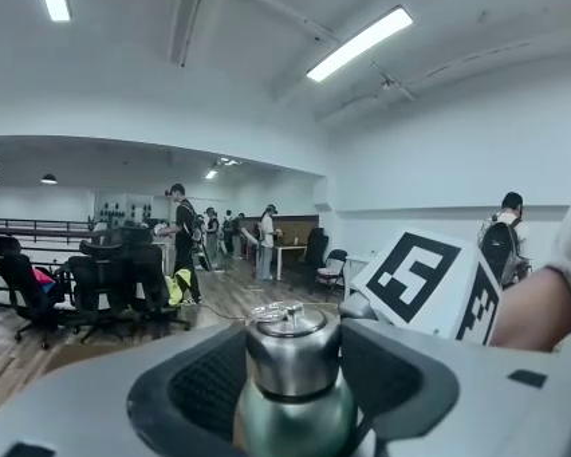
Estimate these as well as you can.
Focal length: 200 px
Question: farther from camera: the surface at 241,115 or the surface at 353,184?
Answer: surface at 353,184

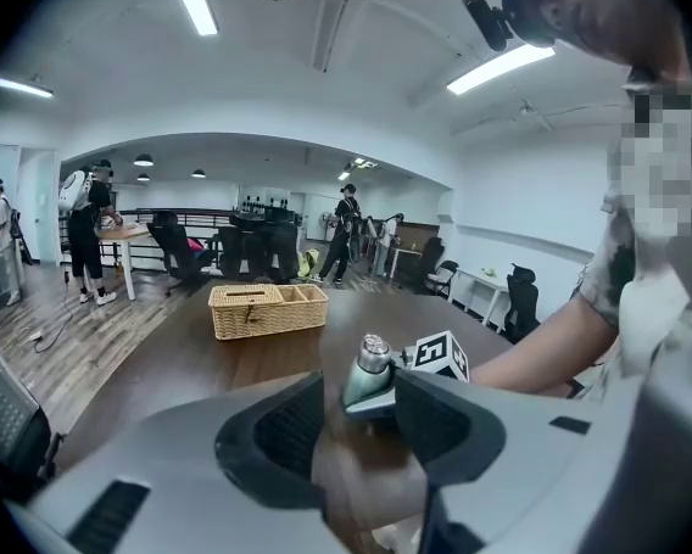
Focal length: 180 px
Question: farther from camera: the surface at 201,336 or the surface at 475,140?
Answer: surface at 475,140

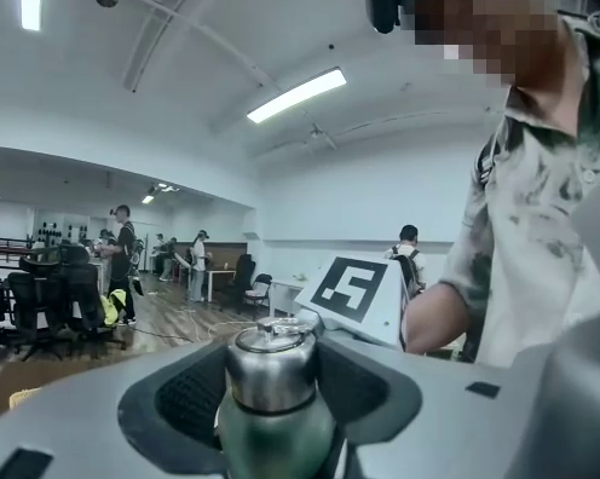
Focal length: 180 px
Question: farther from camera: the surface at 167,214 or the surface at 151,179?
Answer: surface at 167,214

